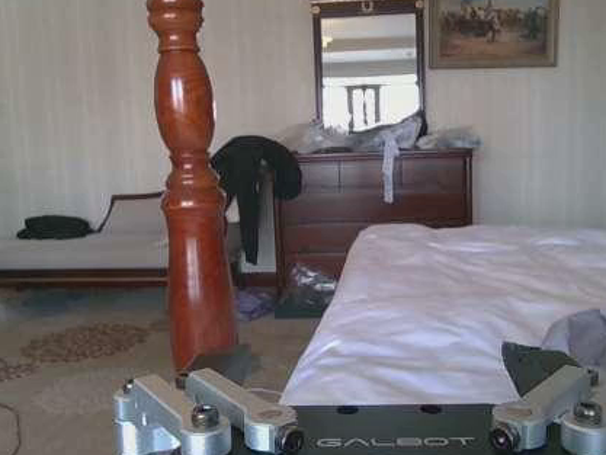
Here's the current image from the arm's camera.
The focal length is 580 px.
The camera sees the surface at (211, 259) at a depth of 81.3 cm.
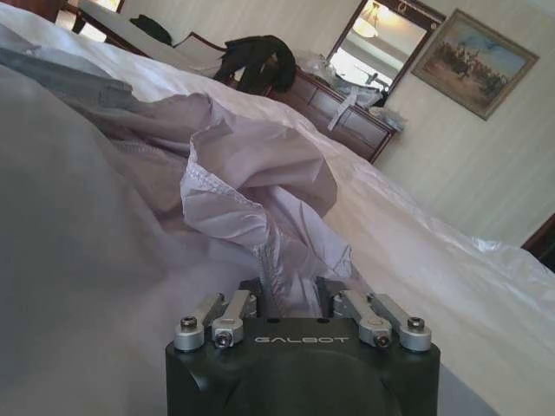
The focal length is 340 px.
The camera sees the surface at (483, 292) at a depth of 54.4 cm.
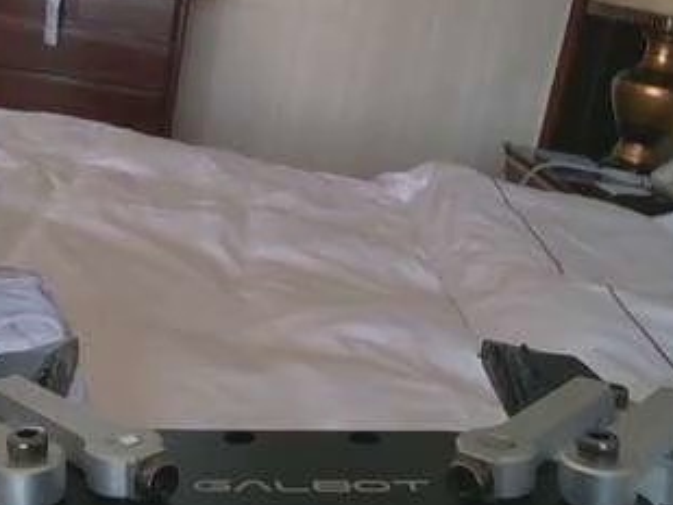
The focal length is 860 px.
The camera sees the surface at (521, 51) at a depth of 370.9 cm.
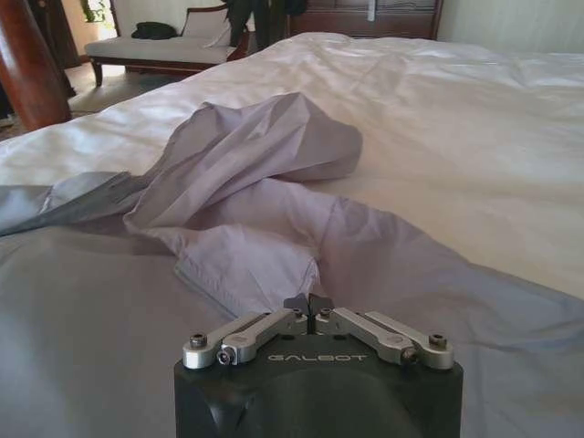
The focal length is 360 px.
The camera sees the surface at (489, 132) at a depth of 52.1 cm.
